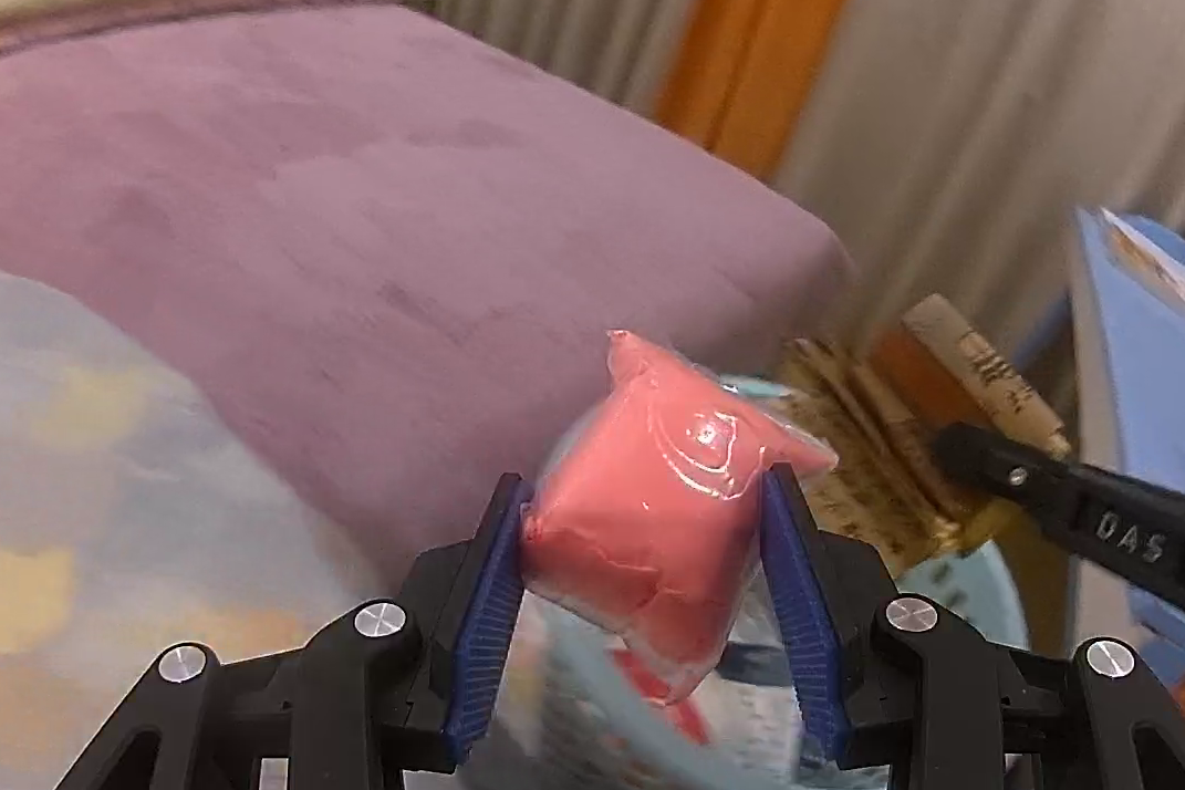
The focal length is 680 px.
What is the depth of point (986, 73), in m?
1.393
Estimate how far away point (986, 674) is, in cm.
6.2
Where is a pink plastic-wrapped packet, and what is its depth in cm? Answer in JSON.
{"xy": [640, 528], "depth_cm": 10.8}
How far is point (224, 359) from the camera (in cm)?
48.6
